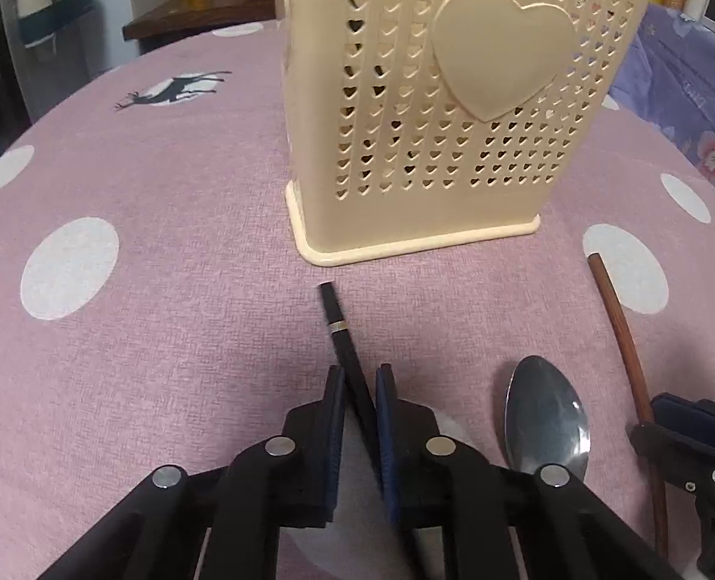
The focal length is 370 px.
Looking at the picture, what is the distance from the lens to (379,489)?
0.110 meters

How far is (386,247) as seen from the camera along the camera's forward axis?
16.5 centimetres

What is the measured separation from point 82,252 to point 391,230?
16.3 centimetres

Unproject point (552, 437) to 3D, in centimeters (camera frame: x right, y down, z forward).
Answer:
(6.8, 5.2, 10.8)

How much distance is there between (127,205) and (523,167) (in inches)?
8.24

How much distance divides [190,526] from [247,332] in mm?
87

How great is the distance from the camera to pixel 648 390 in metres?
0.133

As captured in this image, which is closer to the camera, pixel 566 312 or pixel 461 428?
pixel 461 428

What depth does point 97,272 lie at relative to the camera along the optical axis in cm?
15.2

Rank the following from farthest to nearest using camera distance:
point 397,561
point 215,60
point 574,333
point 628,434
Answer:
1. point 215,60
2. point 574,333
3. point 628,434
4. point 397,561

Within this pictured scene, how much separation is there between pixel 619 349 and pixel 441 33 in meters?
0.159

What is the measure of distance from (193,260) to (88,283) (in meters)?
0.059

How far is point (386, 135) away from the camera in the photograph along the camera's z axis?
0.382 ft

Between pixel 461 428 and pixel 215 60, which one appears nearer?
pixel 461 428

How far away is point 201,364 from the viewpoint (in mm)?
132

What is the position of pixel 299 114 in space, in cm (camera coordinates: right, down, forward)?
(-1.9, -5.6, 10.7)

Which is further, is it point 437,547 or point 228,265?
point 228,265

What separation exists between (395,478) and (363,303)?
0.287 feet

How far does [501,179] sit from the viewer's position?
0.148 metres

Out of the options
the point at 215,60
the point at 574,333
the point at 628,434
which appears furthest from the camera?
the point at 215,60

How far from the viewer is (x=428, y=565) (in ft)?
0.311

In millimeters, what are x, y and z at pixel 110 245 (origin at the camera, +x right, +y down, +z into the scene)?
(-130, -23, 162)

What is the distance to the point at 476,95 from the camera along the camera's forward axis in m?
0.106
